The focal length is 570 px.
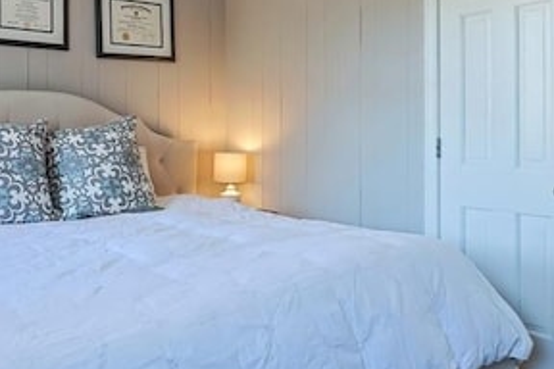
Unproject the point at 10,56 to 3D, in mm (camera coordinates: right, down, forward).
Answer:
(-1495, -721, 3104)

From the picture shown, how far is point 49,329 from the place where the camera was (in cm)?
119

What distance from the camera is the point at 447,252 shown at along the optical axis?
200 centimetres

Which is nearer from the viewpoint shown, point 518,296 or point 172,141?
point 518,296

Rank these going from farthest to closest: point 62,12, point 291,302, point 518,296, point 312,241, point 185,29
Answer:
1. point 185,29
2. point 62,12
3. point 518,296
4. point 312,241
5. point 291,302

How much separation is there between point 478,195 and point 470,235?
20 centimetres

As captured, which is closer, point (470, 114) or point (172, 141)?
point (470, 114)

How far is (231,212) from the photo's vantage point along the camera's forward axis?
2662 mm

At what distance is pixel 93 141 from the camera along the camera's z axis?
9.09 feet

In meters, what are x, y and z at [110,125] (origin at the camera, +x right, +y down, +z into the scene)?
(-0.87, -0.31, 2.94)

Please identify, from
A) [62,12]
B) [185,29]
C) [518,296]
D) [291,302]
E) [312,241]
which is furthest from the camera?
[185,29]

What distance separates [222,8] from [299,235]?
249cm

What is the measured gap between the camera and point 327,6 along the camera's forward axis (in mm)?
3276

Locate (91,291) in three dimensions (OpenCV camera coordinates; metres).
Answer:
(-0.46, 0.26, 1.43)

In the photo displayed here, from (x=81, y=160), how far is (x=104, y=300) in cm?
146

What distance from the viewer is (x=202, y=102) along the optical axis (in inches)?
156

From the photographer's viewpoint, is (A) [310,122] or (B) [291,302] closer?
(B) [291,302]

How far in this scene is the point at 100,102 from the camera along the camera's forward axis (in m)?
3.47

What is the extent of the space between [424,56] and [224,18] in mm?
1752

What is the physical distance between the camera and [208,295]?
1401 mm

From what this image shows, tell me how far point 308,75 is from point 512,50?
1.28m

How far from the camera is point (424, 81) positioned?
2.81m

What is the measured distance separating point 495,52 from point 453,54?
8.0 inches
